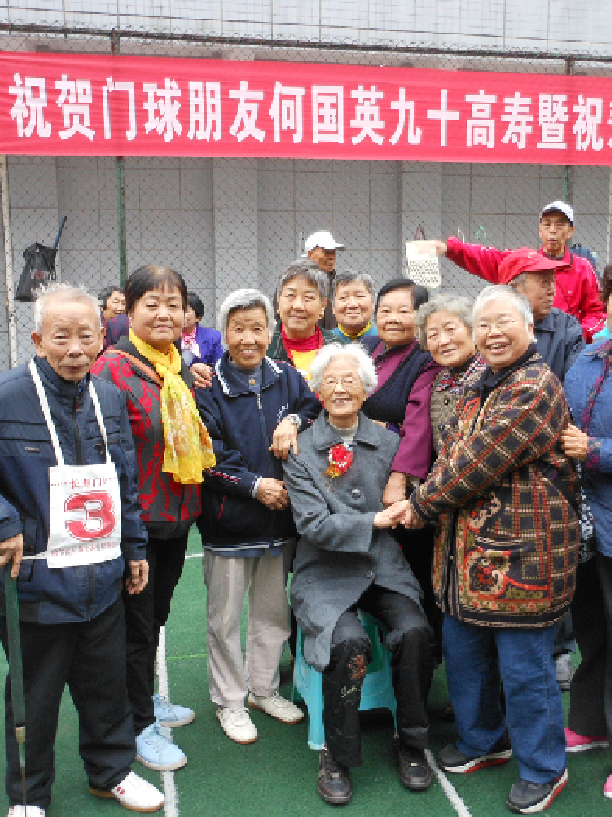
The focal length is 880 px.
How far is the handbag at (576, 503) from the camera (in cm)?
274.1
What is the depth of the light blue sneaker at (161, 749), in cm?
282.0
